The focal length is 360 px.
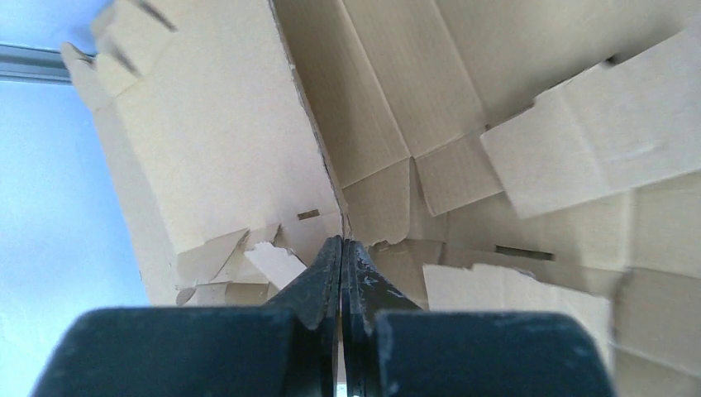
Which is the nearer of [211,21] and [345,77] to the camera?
[345,77]

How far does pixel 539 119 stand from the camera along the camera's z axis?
0.15 meters

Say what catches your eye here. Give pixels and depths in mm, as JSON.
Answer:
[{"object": "paper box", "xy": [223, 141], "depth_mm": 289}]

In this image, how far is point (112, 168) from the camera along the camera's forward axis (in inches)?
15.96

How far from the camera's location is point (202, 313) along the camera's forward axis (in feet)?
0.11

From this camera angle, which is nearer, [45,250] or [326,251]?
[326,251]

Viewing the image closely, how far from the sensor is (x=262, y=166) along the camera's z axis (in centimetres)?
27.2

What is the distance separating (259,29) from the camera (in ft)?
0.79

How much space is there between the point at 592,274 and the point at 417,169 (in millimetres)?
105

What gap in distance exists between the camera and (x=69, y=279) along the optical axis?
415mm

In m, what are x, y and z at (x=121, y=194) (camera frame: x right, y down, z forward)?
(-0.267, -0.009, 0.408)

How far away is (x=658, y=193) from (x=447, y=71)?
11.1 cm

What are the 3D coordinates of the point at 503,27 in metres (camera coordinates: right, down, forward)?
(0.072, -0.083, 0.168)

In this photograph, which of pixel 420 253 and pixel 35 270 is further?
pixel 35 270

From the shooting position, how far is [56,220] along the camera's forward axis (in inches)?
16.29

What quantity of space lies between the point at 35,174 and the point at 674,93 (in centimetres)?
55.4

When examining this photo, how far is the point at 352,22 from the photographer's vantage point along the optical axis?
8.43 inches

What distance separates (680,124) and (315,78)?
0.624 feet
